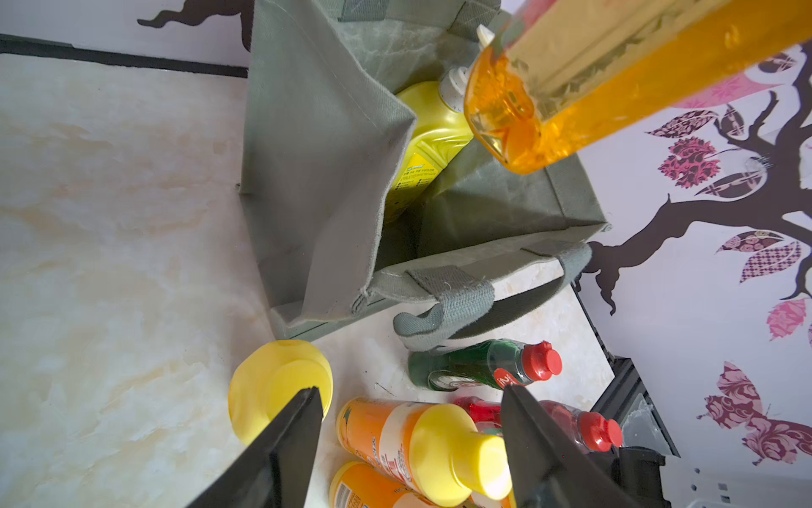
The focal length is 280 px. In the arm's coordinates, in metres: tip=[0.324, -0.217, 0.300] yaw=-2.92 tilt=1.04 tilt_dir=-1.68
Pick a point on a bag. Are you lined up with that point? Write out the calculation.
Bag: pixel (492, 221)
Where the gripper would land if it went straight down: (287, 404)
Gap right in the image ≈ 0.164 m
Gap up in the image ≈ 0.172 m
Image right, in the arm's axes = (cos(yaw), sin(yaw)) = (cos(-2.92), sin(-2.92)) = (-0.976, -0.220)
Image up, in the arm's axes = (-sin(yaw), cos(yaw)) = (0.220, -0.976)
Move = gap right × image right + gap up × image up = 0.164 × (-0.976, -0.220) + 0.172 × (0.220, -0.976) = (-0.122, -0.204) m
Target = tip + move = (0.324, -0.217) + (-0.122, -0.204) = (0.202, -0.421) m
Length of the move = √((-0.122)² + (-0.204)²) = 0.238 m
Lined up (within 0.02 m)? 0.238 ≥ 0.02, so no
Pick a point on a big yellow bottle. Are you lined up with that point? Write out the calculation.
Big yellow bottle: pixel (421, 441)
Where the gripper would land if it went straight down: (287, 404)
Gap right in the image ≈ 0.063 m
Gap up in the image ≈ -0.020 m
Image right, in the arm's axes = (cos(yaw), sin(yaw)) = (cos(-2.92), sin(-2.92)) = (-0.976, -0.220)
Image up, in the arm's axes = (-sin(yaw), cos(yaw)) = (0.220, -0.976)
Move = gap right × image right + gap up × image up = 0.063 × (-0.976, -0.220) + (-0.020) × (0.220, -0.976) = (-0.066, 0.006) m
Target = tip + move = (0.324, -0.217) + (-0.066, 0.006) = (0.258, -0.211) m
Length of the move = √((-0.066)² + 0.006²) = 0.066 m
Lined up (within 0.02 m)? 0.066 ≥ 0.02, so no
